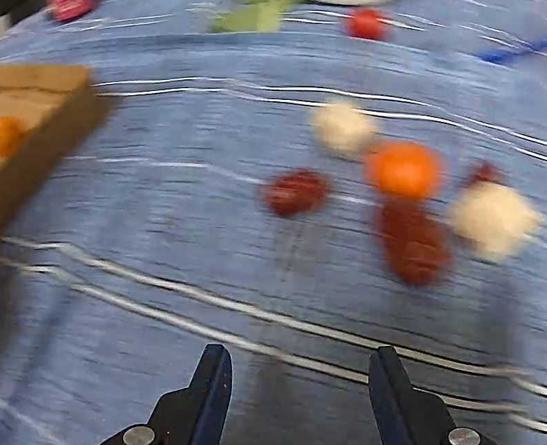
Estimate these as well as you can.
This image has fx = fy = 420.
Is point (109, 419) less than 20 centimetres from the camera?
[A] Yes
[B] No
Answer:
A
Need to know the nearer one: point (32, 237) or point (385, 367).
[A] point (385, 367)
[B] point (32, 237)
Answer:
A
Does the camera see point (136, 288) from a shorter distance than point (445, 57)?
[A] Yes
[B] No
Answer:
A
